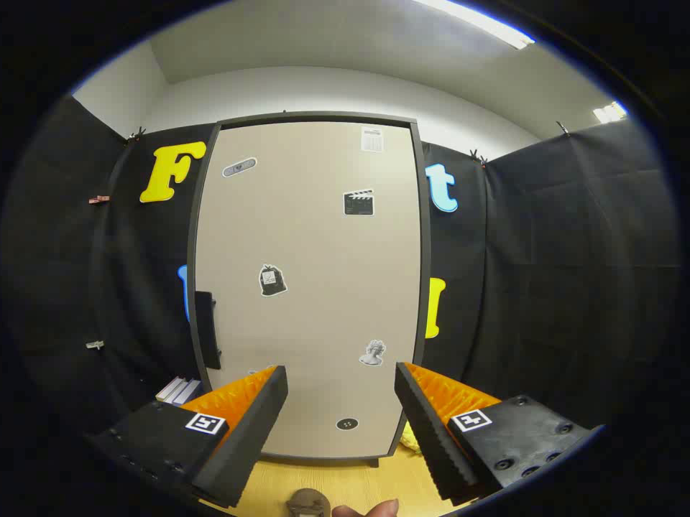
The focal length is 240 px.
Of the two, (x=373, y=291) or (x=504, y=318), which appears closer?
(x=373, y=291)

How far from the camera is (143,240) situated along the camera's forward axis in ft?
2.086

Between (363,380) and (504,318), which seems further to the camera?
(504,318)

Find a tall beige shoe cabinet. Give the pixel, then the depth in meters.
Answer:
(307,287), 0.321 meters

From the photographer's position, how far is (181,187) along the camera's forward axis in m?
0.705

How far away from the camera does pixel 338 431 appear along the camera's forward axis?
0.313 m

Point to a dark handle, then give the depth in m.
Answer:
(207, 329), 0.291 m

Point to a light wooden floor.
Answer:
(343,481)

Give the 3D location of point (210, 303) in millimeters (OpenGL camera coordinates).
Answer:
(-194, -72, -295)

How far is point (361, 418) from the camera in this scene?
1.035 ft

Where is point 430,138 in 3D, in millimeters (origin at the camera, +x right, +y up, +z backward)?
(420, 685, -967)

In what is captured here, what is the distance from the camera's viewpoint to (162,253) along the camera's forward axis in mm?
660

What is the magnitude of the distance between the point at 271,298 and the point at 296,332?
0.067 meters

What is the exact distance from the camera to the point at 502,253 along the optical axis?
0.763 m

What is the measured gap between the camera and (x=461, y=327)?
814 millimetres

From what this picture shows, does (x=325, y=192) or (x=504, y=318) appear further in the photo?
(x=504, y=318)

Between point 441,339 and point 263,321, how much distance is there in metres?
0.746

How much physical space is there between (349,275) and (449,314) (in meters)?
0.657

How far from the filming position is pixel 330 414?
314mm

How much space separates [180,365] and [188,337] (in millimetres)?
142
